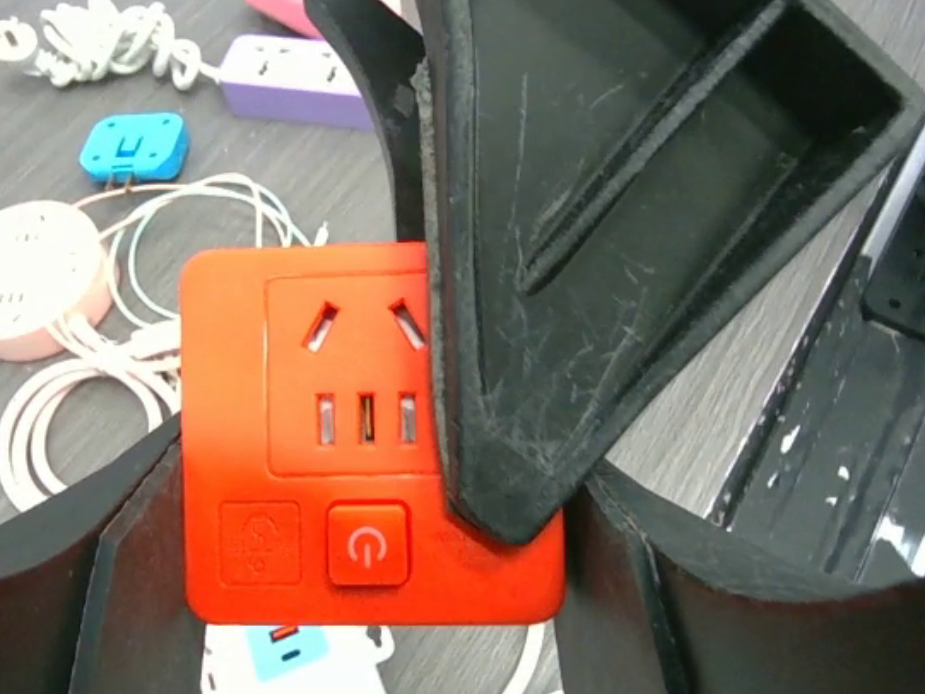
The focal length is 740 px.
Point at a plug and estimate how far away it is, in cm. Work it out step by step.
Location: (286, 82)
Edge pixels: (293, 122), (301, 39)
Size in the image = √((301 - 293)² + (122 - 39)²) = 83 px
Real size ≈ 5.8 cm
Distance = focal length × real size / size in the image = 740 × 5.8 / 83 = 51.7 cm
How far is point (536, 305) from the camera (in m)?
0.107
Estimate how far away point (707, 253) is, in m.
0.109
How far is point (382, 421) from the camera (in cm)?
11.2
